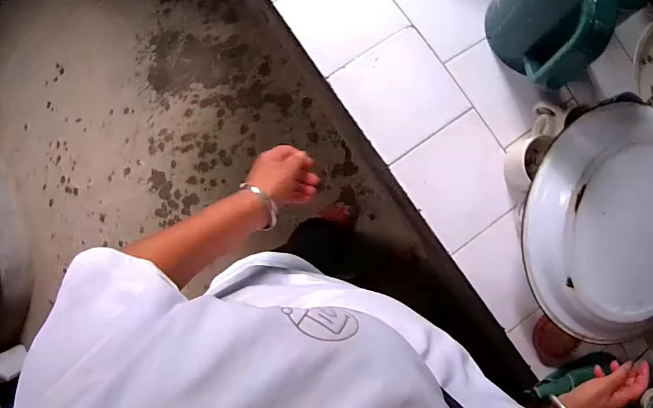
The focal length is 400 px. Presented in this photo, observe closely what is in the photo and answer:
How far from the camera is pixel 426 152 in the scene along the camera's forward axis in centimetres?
53.3

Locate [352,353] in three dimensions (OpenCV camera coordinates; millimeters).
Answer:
(11, 77, 197)

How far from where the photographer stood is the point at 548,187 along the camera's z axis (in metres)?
0.43

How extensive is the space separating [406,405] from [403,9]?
527 millimetres

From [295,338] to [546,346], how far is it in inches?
19.30

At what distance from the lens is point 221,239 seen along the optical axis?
407 mm

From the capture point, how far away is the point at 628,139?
0.39 meters

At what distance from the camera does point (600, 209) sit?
0.40 metres

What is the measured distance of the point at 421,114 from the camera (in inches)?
20.87

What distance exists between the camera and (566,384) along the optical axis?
0.47 metres

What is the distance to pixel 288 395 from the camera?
0.542ft

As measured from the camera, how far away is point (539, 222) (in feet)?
1.42

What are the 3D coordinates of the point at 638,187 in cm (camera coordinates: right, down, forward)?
(38.4, -1.6, 38.9)

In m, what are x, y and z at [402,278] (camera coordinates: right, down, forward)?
(0.244, 0.244, 1.279)
